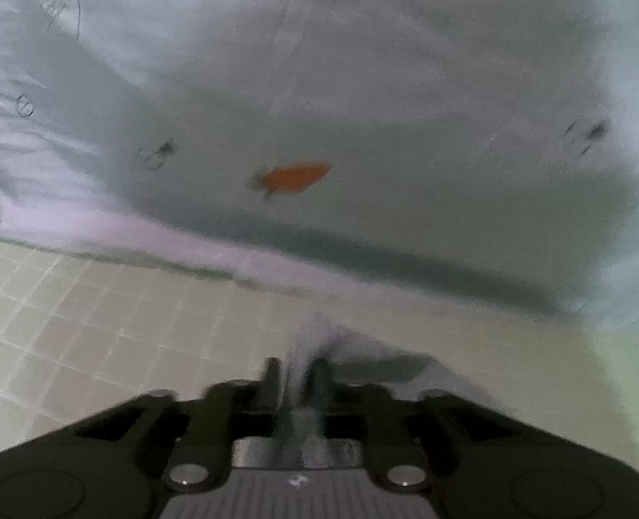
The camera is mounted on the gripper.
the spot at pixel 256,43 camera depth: 22.9 cm
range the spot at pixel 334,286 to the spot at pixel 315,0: 24.4 cm
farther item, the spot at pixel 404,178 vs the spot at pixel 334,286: the spot at pixel 334,286
